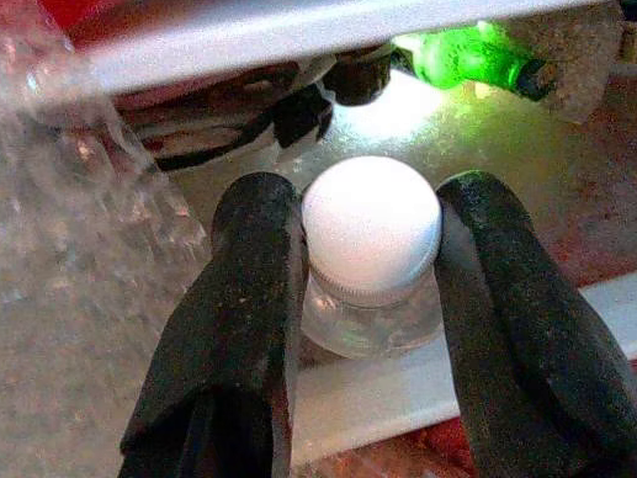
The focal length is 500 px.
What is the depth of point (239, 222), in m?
0.082
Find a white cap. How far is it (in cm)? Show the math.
Pixel: (371, 210)
Edges: (372, 157), (372, 306)
Size in the image = 306 - 157 = 149 px
Real size ~ 2.9 cm
Distance from the camera = focal length * real size / size in the image = 500 * 2.9 / 149 = 9.7 cm
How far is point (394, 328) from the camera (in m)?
0.106
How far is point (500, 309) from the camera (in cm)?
6.5
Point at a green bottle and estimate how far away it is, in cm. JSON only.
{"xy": [445, 58], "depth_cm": 43.8}
